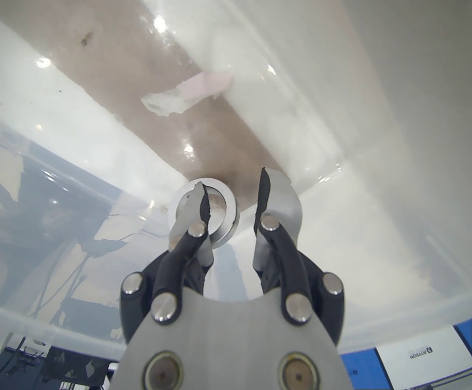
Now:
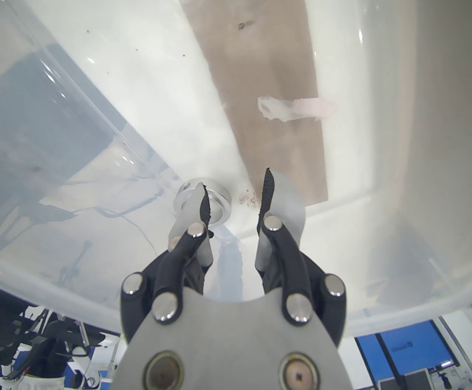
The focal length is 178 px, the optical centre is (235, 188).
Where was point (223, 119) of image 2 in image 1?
[126, 133]
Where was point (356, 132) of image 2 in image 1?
[276, 92]
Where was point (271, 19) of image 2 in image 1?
[103, 20]
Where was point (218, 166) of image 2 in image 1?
[153, 178]
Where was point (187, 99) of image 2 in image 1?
[87, 126]
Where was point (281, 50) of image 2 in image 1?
[130, 42]
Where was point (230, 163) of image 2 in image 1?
[162, 172]
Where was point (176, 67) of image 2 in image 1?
[63, 102]
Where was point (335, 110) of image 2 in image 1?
[232, 78]
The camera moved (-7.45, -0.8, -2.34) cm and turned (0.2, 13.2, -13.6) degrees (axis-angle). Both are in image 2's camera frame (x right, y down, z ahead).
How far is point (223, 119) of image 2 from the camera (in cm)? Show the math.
Match in image 1: (126, 133)
Lens distortion: small
With the camera's turn undone = (126, 133) rotated by (-0.2, -13.2, 13.6) degrees = (80, 90)
Shift in x = 80 - 223 = -143 px
Pixels from centre = 80 - 235 = -155 px
Depth = (focal length * move right - pixels from centre * move ahead) / shift = (178 * (-7.45) - (-155) * (-2.34)) / (-143) = (-1326.1 - 362.7) / (-143) = -1688.8 / (-143) = 11.8 cm
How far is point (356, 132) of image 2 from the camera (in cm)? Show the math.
Match in image 1: (276, 92)
Lens distortion: small
With the camera's turn undone = (276, 92) rotated by (-0.2, -13.2, 13.6) degrees = (255, 104)
Shift in x = 255 - 356 = -101 px
Pixels from centre = 255 - 235 = 20 px
Depth = (focal length * move right - pixels from centre * move ahead) / shift = (178 * (-7.45) - 20 * (-2.34)) / (-101) = (-1326.1 - (-46.8)) / (-101) = -1279.3 / (-101) = 12.7 cm
